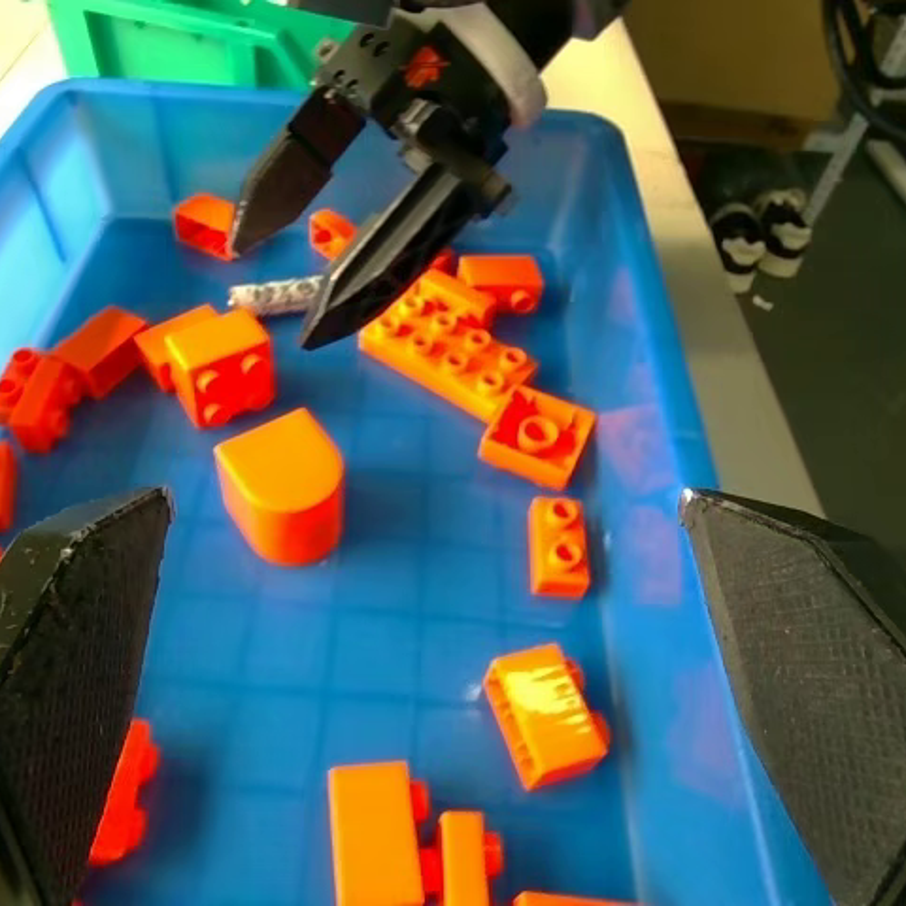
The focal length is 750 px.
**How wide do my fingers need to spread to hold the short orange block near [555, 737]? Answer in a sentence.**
The short orange block near [555, 737] is approximately 2.2 centimeters in width.

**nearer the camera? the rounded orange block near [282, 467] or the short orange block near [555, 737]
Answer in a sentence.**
Comparing how far the rounded orange block near [282, 467] and the short orange block near [555, 737] are from the camera, the nearer is the short orange block.

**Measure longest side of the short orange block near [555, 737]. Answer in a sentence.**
From one end to the other, the short orange block near [555, 737] is roughly 3.1 centimeters.

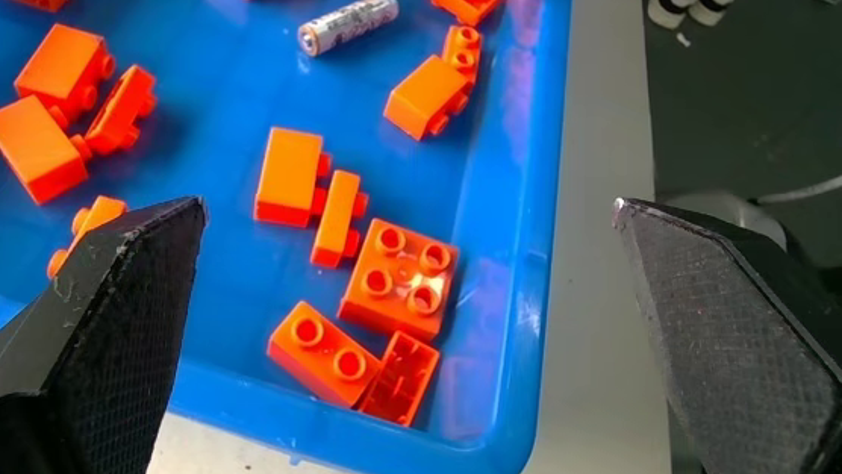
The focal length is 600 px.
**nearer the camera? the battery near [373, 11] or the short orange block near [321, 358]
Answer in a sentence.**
Comparing how far the battery near [373, 11] and the short orange block near [321, 358] are from the camera, the nearer is the short orange block.

